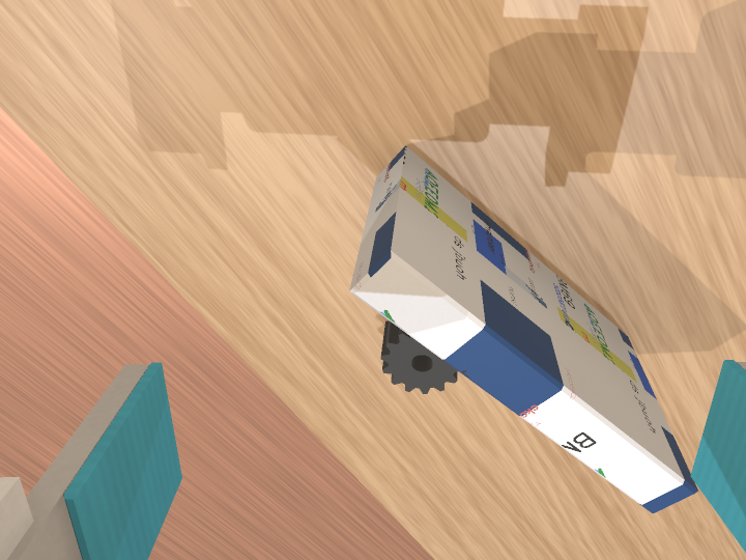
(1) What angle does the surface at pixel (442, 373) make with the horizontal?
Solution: About 0 degrees.
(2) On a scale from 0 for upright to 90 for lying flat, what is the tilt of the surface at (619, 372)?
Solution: About 0 degrees.
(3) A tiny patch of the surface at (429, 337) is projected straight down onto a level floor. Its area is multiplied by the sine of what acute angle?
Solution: About 90 degrees.
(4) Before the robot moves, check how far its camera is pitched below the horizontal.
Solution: About 57 degrees.
